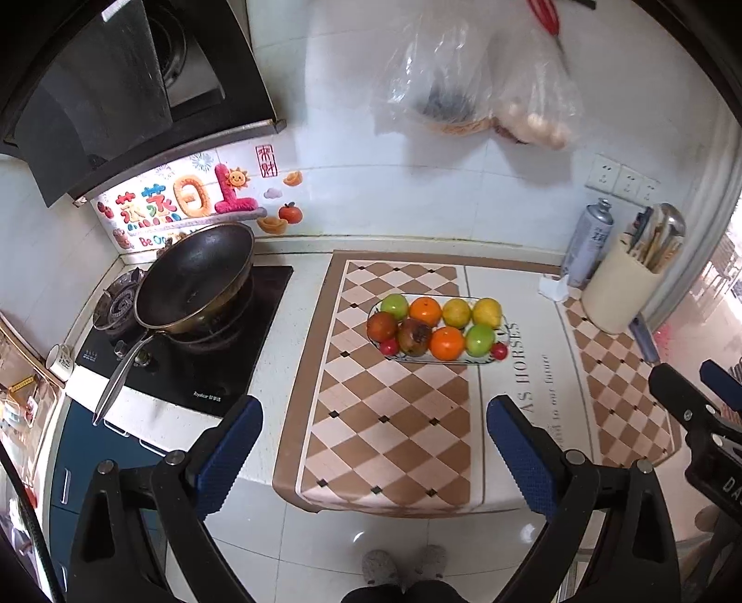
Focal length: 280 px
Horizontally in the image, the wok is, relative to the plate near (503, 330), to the left.
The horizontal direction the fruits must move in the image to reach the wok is left.
